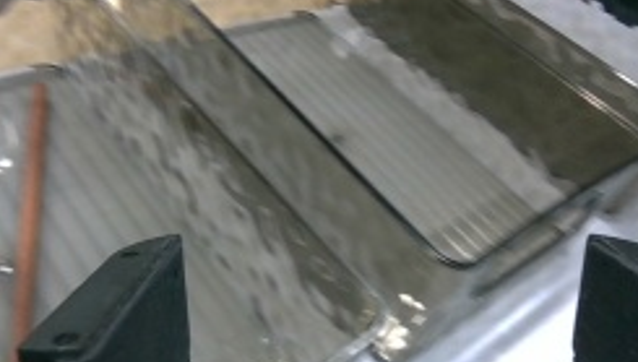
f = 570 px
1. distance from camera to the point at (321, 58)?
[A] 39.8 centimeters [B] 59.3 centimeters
A
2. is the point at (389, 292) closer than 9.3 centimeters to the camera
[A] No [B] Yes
A
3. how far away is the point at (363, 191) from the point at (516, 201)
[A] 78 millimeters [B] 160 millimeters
B
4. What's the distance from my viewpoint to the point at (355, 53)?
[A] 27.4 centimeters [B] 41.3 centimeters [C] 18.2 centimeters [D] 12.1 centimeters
B
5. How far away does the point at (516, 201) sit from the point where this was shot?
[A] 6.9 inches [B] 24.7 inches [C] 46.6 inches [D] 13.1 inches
D
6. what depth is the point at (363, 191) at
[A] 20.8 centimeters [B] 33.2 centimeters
A
